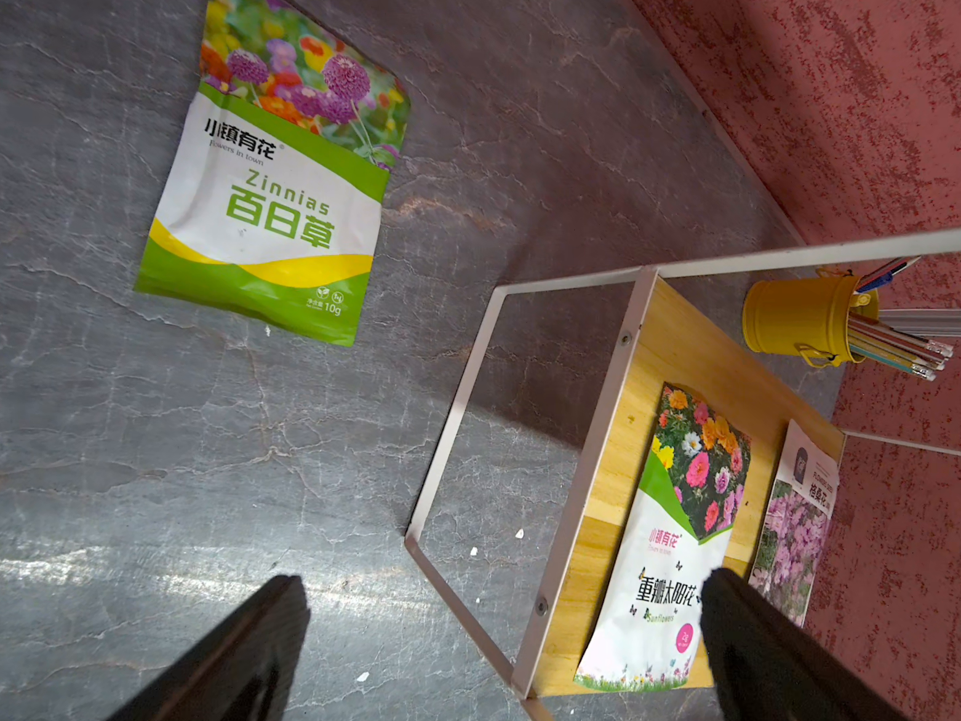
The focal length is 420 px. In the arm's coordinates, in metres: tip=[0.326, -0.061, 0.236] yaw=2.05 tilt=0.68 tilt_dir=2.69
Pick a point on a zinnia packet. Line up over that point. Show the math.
Zinnia packet: at (274, 201)
Spot straight below the gripper: (323, 411)
Gap right in the image: about -0.024 m
Gap up in the image: about 0.127 m
Image right, in the arm's axes = (cos(yaw), sin(yaw)) = (cos(2.05), sin(2.05)) = (-0.461, 0.887)
Image up, in the arm's axes = (-sin(yaw), cos(yaw)) = (-0.887, -0.461)
Move = gap right * image right + gap up * image up = -0.024 * (-0.461, 0.887) + 0.127 * (-0.887, -0.461) = (-0.102, -0.080) m
New position = tip + move = (0.326, -0.061) + (-0.102, -0.080) = (0.224, -0.141) m
Distance to move = sqrt((-0.102)^2 + (-0.080)^2) = 0.130 m
Lined up before moving (within 0.02 m)? 0.130 >= 0.02, so no
